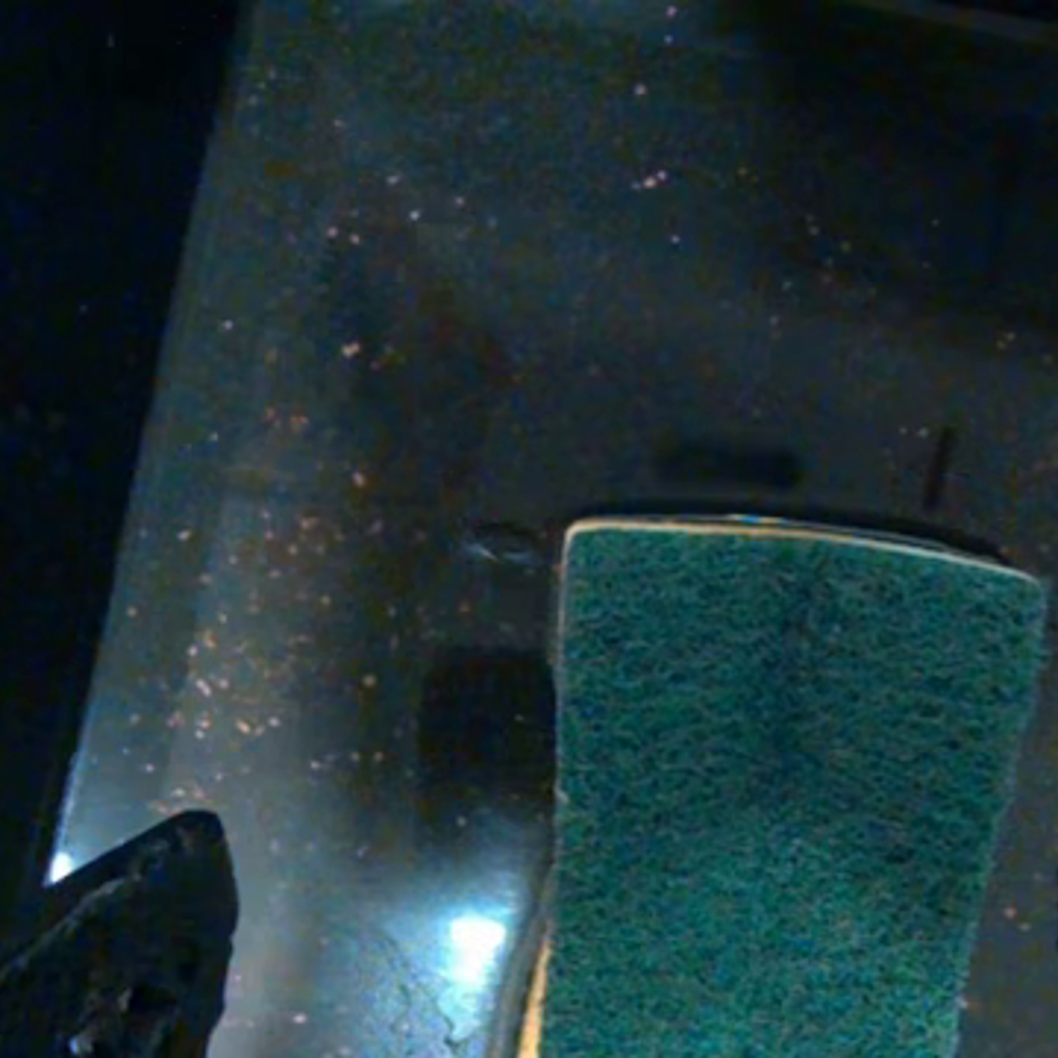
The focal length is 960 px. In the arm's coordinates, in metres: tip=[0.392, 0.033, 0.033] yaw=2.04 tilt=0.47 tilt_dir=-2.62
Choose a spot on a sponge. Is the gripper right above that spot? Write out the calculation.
Sponge: at (800, 659)
Going straight down, the gripper lands at: (642, 834)
Error right in the image ≈ 0.017 m
Error up in the image ≈ 0.020 m
Image right, in the arm's axes = (cos(yaw), sin(yaw)) = (cos(2.04), sin(2.04)) = (-0.452, 0.892)
Image up, in the arm's axes = (-sin(yaw), cos(yaw)) = (-0.892, -0.452)
Move = error right × image right + error up × image up = 0.017 × (-0.452, 0.892) + 0.020 × (-0.892, -0.452) = (-0.026, 0.006) m
New position = tip + move = (0.392, 0.033) + (-0.026, 0.006) = (0.366, 0.039) m
Distance to move = √((-0.026)² + 0.006²) = 0.027 m
Lined up (within 0.02 m)? 0.027 ≥ 0.02, so no
